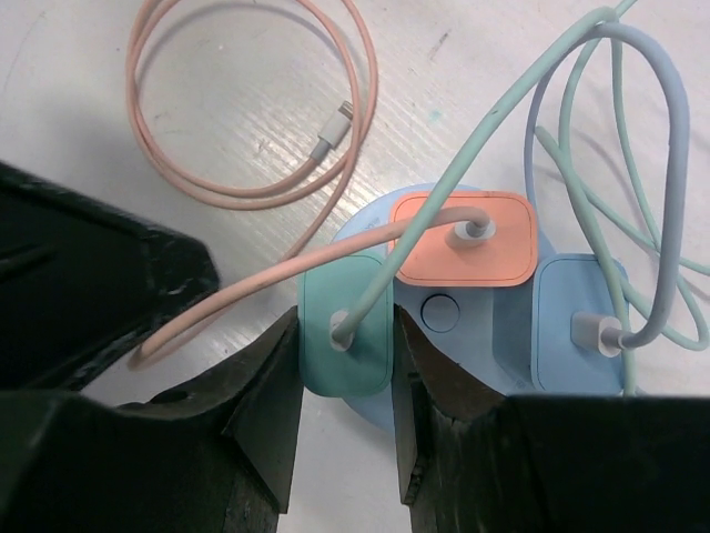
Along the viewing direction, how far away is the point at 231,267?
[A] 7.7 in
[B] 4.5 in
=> [A] 7.7 in
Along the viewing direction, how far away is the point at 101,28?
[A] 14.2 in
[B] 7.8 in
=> [B] 7.8 in
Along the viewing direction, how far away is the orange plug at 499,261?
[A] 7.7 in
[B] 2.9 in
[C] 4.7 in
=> [C] 4.7 in
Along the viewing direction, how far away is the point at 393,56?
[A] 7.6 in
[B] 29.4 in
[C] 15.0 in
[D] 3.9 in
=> [A] 7.6 in
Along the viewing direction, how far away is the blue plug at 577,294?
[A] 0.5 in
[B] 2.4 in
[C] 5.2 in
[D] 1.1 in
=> [C] 5.2 in
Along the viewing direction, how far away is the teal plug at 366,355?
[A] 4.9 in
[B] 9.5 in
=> [A] 4.9 in
